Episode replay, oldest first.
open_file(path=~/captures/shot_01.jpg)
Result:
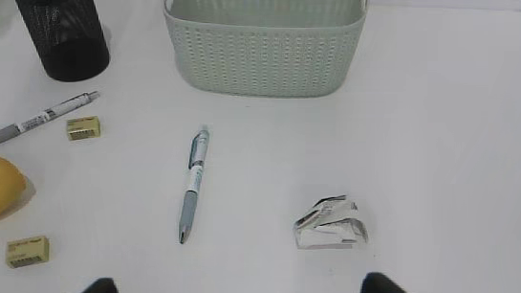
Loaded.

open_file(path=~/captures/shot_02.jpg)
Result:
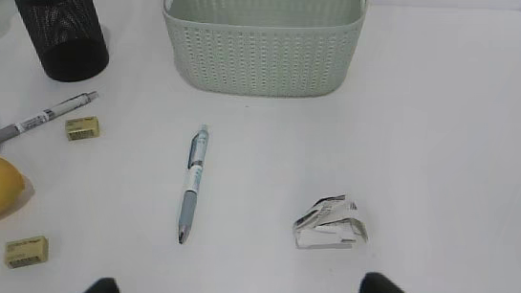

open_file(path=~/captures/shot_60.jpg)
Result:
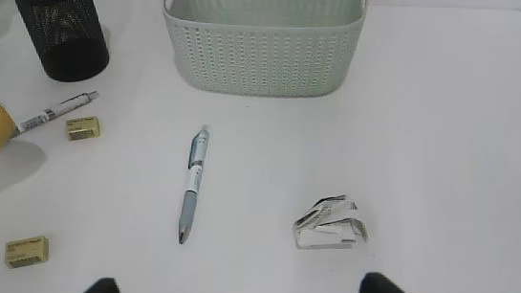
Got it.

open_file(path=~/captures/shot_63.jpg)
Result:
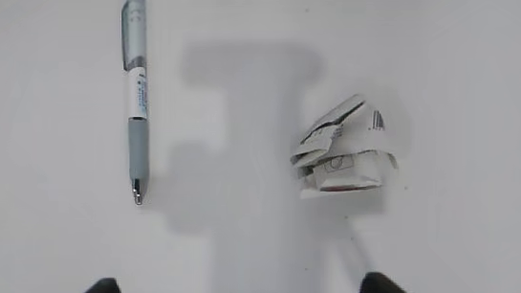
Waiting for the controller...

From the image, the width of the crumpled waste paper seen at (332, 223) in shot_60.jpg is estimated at 57 mm.
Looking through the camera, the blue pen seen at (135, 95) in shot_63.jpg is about 291 mm away.
